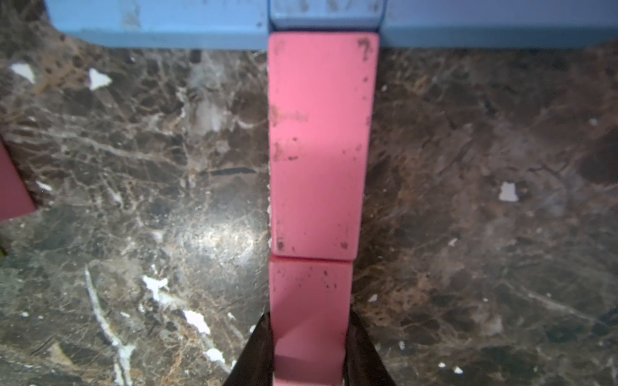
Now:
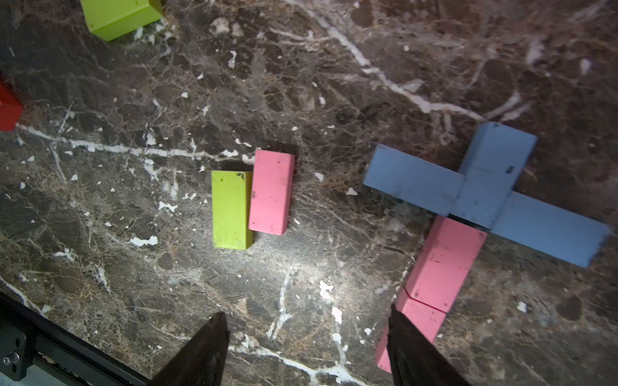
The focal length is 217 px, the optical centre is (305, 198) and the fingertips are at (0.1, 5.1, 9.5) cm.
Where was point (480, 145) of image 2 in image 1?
out of view
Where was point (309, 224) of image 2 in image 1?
[67, 182]
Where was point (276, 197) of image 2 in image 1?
out of view
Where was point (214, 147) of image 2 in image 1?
out of view
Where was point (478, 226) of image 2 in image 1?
[348, 27]
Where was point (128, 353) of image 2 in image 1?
out of view
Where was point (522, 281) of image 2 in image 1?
[499, 138]
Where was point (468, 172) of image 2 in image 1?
out of view
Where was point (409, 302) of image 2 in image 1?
[274, 269]
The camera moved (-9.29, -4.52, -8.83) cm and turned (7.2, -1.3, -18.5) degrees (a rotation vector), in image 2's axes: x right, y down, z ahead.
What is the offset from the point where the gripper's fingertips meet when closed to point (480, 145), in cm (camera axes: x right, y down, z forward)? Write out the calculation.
Match in image 1: out of view, so can't triangulate
Estimated depth ≈ 14.1 cm
Right of the camera ≈ 11.4 cm
Down from the camera ≈ -3.2 cm
Offset = (right, down, depth) − fingertips = (11.4, -3.2, 14.1) − (0.1, 5.1, 9.5) = (11.3, -8.3, 4.6) cm
Would closing now pinch that exact spot? no
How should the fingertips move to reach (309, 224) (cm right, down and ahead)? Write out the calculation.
Match in image 1: (67, 182)
Lens distortion: small
Without the rotation = (67, 182) rotated by (-7.2, 1.3, 18.5) degrees = (95, 138)
Parallax in x = 95 − 309 = -214 px
Pixels from centre = 95 − 305 = -210 px
Depth = (focal length × move right − pixels from centre × move ahead) ÷ parallax = (217 × (-9.29) − (-210) × (-8.83)) ÷ (-214) = (-2015.93 − 1854.3) ÷ (-214) = -3870.23 ÷ (-214) = 18.1 cm
Right of the camera ≈ 0.3 cm
Down from the camera ≈ 2.0 cm
Offset = (right, down, depth) − fingertips = (0.3, 2.0, 18.1) − (0.1, 5.1, 9.5) = (0.2, -3.1, 8.6) cm
Would closing now pinch that exact spot? no
